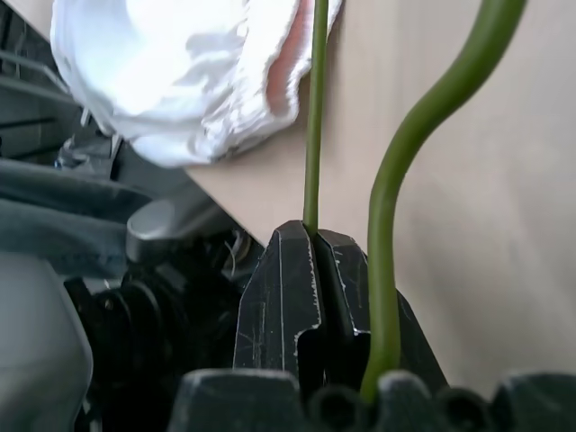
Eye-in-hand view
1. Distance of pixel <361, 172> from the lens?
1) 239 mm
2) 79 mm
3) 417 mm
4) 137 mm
4
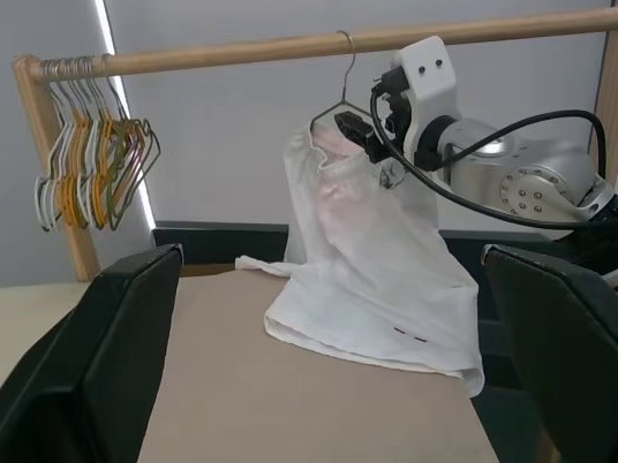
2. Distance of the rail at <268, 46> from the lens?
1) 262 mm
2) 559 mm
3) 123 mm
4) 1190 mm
2
